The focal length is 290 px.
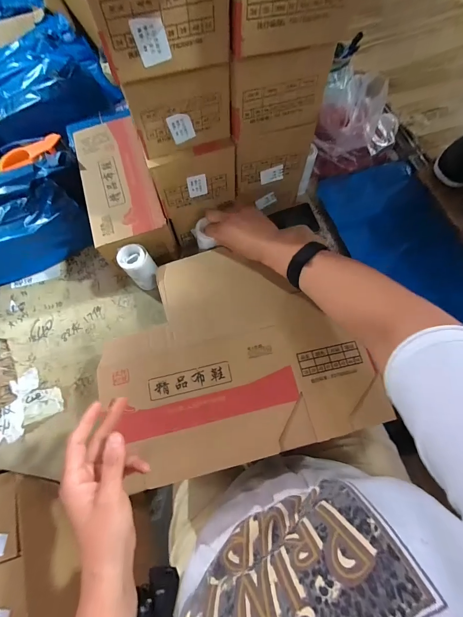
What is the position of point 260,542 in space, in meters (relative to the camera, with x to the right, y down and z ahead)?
(0.032, 0.260, 0.321)

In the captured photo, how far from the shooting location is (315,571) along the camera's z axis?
0.239 meters

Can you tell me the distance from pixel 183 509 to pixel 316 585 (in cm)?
36.7

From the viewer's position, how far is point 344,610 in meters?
0.211

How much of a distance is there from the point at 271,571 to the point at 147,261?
17.79 inches

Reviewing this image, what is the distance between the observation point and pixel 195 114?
1.255 feet

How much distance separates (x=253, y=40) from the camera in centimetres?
30.2

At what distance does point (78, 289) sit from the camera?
1.953 feet

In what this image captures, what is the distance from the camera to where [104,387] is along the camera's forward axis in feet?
1.455

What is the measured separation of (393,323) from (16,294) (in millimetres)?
689

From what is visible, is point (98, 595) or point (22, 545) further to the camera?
point (22, 545)

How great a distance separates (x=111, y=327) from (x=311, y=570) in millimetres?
479

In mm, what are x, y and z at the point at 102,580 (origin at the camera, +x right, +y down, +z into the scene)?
(-116, 246, 261)

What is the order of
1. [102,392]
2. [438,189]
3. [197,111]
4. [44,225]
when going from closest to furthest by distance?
1. [197,111]
2. [102,392]
3. [44,225]
4. [438,189]

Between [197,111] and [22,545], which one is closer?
[197,111]

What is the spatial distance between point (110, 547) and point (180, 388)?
0.205 metres

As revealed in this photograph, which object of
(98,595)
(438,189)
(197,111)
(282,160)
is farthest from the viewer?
(438,189)

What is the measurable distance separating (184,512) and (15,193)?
0.712 meters

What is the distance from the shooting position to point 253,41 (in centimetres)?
30.3

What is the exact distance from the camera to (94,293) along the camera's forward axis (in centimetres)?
59.4

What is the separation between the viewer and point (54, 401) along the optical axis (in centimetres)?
51.8

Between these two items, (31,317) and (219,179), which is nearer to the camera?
(219,179)

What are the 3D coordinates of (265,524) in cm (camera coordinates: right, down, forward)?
(3.9, 25.0, 33.5)
